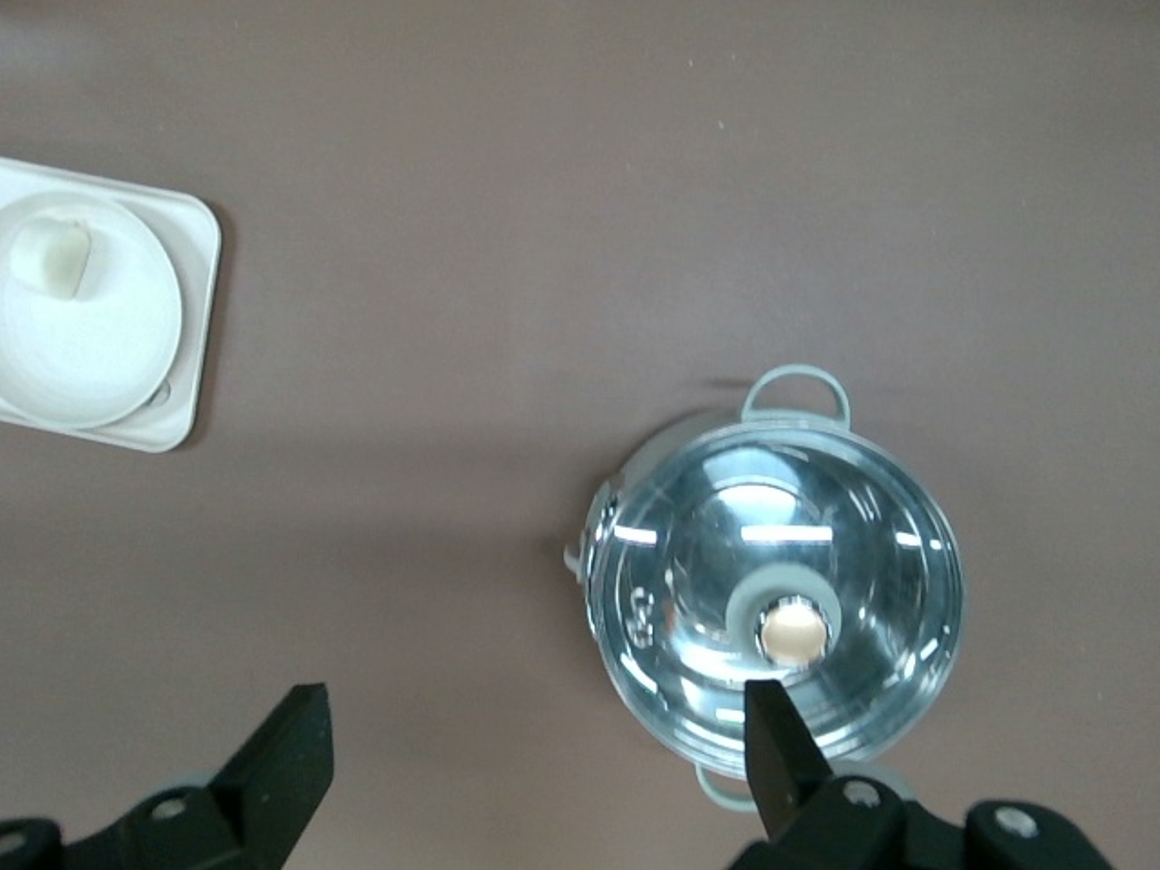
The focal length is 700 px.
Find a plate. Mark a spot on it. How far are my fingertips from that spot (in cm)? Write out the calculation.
Where the fingertips would meet: pixel (538, 693), depth ≈ 16.4 cm
Plate: pixel (86, 357), depth ≈ 60.8 cm
Forward = object depth - fingertip depth = 60.8 - 16.4 = 44.4 cm
Right of the fingertips ≈ -42.6 cm
Down from the fingertips ≈ -13.0 cm
Total distance = √(forward² + right² + down²) = √(44.4² + (-42.6)² + (-13.0)²) = 62.9 cm
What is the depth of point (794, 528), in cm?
55.0
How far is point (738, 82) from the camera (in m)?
0.56
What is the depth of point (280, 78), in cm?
58.3
